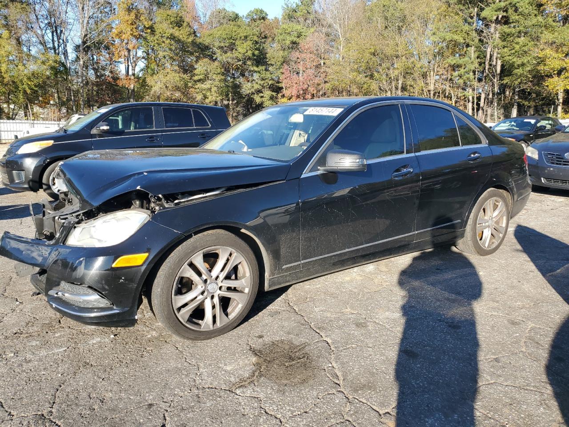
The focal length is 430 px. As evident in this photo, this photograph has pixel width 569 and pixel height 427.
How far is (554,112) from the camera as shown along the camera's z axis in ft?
104

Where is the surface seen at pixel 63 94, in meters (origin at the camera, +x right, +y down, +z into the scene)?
(-17.41, -9.35, 33.94)

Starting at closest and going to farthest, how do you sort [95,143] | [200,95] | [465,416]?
1. [465,416]
2. [95,143]
3. [200,95]

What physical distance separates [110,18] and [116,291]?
39648 millimetres

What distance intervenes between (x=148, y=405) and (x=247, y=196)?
141 centimetres

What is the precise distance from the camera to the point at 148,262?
2.62 meters

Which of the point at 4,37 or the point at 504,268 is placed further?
the point at 4,37

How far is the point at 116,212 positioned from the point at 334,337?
169 cm

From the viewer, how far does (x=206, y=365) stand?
268cm

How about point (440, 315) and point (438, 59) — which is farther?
point (438, 59)

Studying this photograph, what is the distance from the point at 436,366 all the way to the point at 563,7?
31.1 metres

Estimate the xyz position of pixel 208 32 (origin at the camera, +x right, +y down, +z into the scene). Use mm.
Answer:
(-7091, -16948, 40250)

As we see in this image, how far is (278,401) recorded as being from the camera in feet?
7.68

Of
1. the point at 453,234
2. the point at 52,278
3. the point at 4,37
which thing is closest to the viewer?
the point at 52,278

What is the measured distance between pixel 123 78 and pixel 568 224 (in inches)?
1587

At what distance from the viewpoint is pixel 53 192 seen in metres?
4.82

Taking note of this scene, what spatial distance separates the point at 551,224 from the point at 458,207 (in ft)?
9.48

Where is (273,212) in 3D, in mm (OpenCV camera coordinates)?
(-77, -5, 3051)

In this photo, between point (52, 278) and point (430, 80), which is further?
point (430, 80)

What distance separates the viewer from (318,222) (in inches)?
130

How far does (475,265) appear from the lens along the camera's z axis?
4480 millimetres

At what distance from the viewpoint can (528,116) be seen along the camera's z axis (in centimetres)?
1462

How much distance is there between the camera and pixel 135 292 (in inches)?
104
